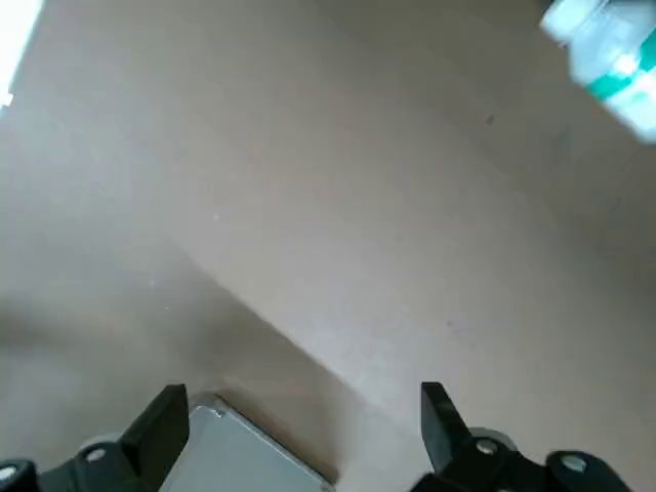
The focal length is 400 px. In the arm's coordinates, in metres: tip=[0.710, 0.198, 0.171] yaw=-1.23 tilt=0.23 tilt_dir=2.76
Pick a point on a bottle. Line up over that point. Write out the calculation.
Bottle: pixel (607, 35)
Going straight down, the gripper lands at: (351, 257)
Error right in the picture: about 0.144 m
Error up in the picture: about 0.147 m
Picture right, in the arm's axes = (cos(yaw), sin(yaw)) = (cos(-1.23), sin(-1.23)) = (0.334, -0.942)
Picture up, in the arm's axes = (-sin(yaw), cos(yaw)) = (0.942, 0.334)
Move = error right * picture right + error up * picture up = 0.144 * (0.334, -0.942) + 0.147 * (0.942, 0.334) = (0.187, -0.087) m
Target = tip + move = (0.710, 0.198) + (0.187, -0.087) = (0.897, 0.111) m
Distance to move = sqrt(0.187^2 + (-0.087)^2) = 0.206 m
Lined up to begin with (within 0.02 m)? 0.206 >= 0.02, so no
